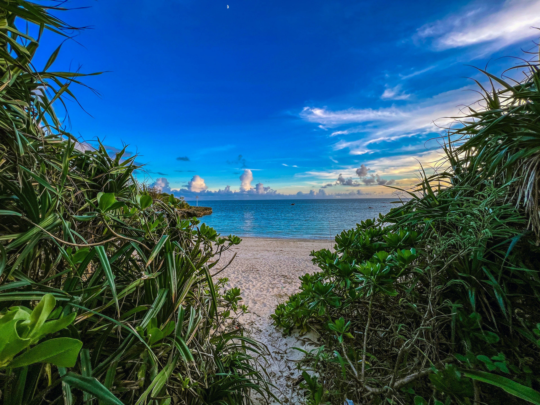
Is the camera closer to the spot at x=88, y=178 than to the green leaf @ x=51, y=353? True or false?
False.

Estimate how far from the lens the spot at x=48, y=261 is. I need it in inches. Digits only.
21.6

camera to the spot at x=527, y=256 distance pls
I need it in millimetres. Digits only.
595

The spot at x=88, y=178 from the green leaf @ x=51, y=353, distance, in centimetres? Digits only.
33.8

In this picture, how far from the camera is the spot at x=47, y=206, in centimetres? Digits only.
54.3

